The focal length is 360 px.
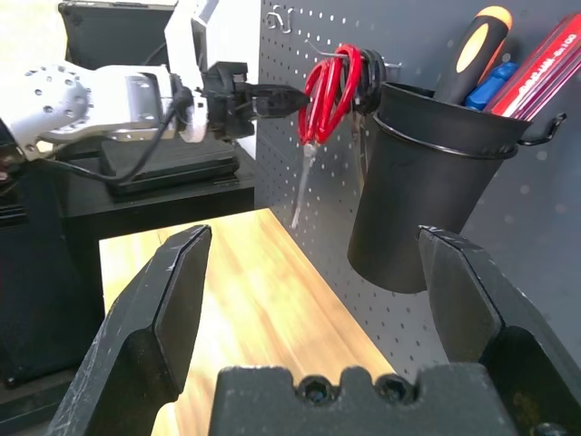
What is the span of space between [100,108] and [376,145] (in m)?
0.196

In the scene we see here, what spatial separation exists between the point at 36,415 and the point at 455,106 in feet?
3.492

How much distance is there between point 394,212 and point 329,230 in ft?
0.904

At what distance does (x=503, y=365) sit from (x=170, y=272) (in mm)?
82

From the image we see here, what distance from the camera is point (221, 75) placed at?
0.311 meters

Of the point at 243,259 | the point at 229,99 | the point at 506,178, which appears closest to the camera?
the point at 506,178

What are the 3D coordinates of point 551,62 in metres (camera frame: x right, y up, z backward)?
(0.135, 0.078, -0.183)

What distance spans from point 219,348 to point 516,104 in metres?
0.366

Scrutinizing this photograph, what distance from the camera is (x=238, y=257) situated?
0.549m

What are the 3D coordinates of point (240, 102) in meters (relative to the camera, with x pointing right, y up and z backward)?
(-0.041, 0.100, -0.318)

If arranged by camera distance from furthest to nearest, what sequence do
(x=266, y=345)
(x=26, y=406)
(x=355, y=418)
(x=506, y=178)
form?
(x=26, y=406)
(x=266, y=345)
(x=506, y=178)
(x=355, y=418)

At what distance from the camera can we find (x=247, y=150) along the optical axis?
3.658ft

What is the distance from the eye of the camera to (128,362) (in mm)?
75

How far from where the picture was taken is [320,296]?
497mm

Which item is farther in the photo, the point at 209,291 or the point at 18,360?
the point at 18,360

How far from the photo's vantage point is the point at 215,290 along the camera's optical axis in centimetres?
48.9

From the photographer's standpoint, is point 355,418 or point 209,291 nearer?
point 355,418

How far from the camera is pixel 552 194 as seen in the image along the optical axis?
22.7 cm

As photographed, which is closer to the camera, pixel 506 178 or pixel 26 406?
pixel 506 178

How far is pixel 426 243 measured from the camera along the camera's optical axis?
118 mm

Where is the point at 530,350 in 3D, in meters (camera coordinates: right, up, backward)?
(0.050, -0.028, -0.073)

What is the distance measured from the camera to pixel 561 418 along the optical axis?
6.5cm

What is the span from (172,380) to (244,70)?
0.980 ft
